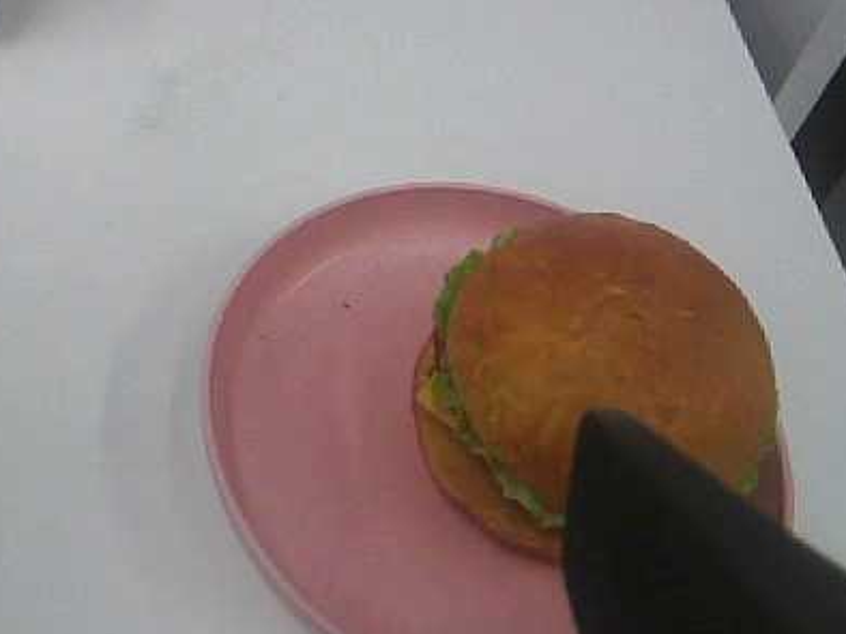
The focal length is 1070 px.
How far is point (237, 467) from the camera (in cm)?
37.4
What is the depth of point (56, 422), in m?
0.390
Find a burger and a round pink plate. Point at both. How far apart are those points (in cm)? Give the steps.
Burger: pixel (597, 357), depth ≈ 30.9 cm
Round pink plate: pixel (312, 411), depth ≈ 39.2 cm
Difference in the image plane ≈ 8.6 cm
Depth difference = 39.2 − 30.9 = 8.3 cm
Distance = √(difference in the image plane² + depth difference²) = √(8.6² + 8.3²) = 12.0 cm
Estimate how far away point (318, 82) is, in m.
0.529
